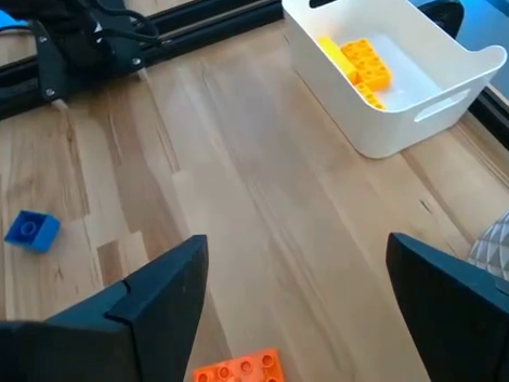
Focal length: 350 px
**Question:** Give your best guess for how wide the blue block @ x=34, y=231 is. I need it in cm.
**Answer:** approximately 4.0 cm

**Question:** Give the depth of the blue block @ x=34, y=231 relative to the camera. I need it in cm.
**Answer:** approximately 32.3 cm

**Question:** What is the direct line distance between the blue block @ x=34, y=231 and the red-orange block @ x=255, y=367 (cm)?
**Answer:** approximately 23.7 cm

